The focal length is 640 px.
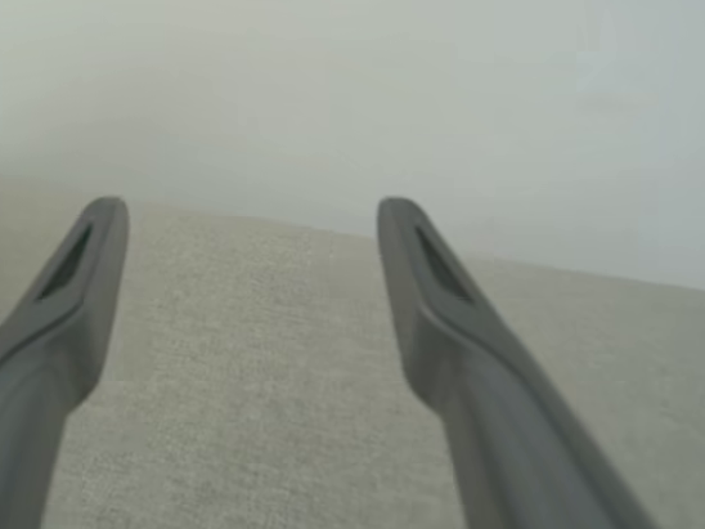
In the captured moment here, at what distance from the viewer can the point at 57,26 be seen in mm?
561

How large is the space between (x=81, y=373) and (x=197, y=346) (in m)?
0.230

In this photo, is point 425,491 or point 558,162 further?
point 558,162

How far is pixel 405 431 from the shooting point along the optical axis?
28.6 centimetres

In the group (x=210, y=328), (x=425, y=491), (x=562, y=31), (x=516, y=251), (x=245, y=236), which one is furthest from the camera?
(x=516, y=251)

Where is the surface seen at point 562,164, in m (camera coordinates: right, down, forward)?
(0.188, -0.093, 0.600)

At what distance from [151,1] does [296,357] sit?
40.2 cm

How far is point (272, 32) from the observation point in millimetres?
552

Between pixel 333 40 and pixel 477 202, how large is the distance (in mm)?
208

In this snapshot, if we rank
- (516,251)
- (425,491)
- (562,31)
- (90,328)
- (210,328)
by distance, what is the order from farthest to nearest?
(516,251)
(562,31)
(210,328)
(425,491)
(90,328)

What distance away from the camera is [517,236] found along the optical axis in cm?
64.2

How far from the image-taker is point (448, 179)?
2.024ft

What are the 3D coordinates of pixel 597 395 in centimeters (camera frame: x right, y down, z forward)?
(11.5, 6.1, 33.2)

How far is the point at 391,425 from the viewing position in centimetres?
28.7

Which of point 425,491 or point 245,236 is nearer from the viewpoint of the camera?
point 425,491

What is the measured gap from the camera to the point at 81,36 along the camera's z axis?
563 millimetres

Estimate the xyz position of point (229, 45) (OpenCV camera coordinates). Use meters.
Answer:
(-0.114, -0.205, 0.561)

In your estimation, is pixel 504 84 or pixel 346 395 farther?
pixel 504 84

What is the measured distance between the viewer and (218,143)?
0.612m

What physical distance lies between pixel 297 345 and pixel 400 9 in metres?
0.345

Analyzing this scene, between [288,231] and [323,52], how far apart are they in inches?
8.09

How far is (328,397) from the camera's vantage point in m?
0.294

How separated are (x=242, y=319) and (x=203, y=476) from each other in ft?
0.331
